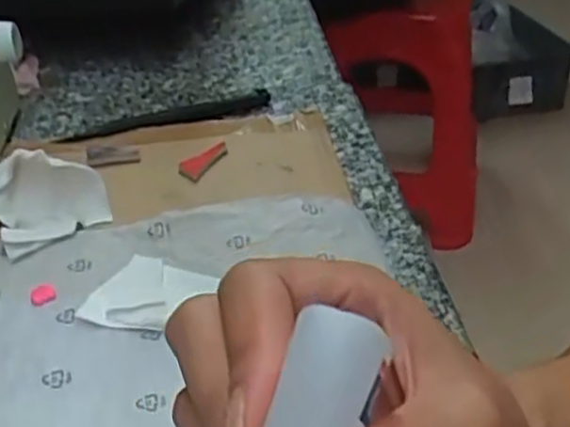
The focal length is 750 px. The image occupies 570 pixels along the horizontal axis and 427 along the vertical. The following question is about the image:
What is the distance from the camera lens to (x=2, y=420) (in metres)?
0.31

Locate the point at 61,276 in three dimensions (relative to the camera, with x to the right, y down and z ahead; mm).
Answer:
(-114, 32, 383)

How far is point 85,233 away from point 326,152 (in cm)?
16.9

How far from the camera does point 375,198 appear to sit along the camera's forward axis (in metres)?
0.45

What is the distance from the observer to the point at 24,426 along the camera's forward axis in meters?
0.30

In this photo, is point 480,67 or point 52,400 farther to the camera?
point 480,67

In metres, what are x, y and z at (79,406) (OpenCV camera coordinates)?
(-0.086, 0.081, 0.314)

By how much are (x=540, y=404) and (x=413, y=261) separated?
0.17m

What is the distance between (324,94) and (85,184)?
8.66 inches

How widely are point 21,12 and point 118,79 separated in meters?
0.16

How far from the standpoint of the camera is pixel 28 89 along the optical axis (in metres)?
0.60

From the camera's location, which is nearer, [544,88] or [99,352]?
[99,352]

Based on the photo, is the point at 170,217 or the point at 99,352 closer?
the point at 99,352

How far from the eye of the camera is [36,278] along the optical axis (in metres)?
0.38

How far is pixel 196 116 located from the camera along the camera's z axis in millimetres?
535

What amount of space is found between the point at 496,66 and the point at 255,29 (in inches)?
67.14

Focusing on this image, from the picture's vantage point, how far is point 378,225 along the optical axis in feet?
1.40

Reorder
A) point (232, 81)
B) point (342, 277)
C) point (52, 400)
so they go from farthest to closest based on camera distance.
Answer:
1. point (232, 81)
2. point (52, 400)
3. point (342, 277)

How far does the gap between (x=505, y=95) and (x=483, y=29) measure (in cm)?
48.1

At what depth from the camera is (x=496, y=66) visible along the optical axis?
2.25m

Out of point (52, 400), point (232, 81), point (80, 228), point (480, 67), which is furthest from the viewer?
point (480, 67)

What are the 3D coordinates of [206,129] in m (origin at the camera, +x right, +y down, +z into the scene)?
(-0.053, -0.058, 0.510)

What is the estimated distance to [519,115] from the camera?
2.18 meters
